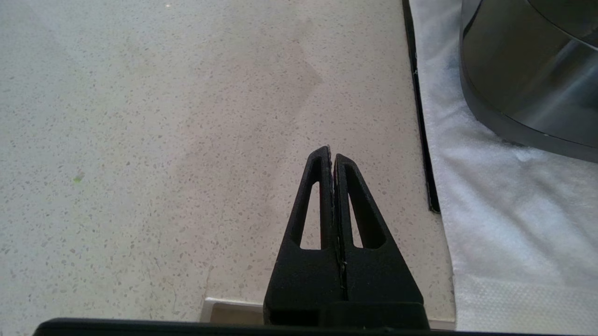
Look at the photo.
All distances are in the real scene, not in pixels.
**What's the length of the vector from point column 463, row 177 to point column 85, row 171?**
About 15.9 inches

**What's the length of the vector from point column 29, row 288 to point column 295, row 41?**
About 16.1 inches

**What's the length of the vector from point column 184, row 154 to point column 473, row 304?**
About 12.6 inches

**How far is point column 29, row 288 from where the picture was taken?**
About 10.5 inches

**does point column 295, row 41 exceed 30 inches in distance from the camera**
No

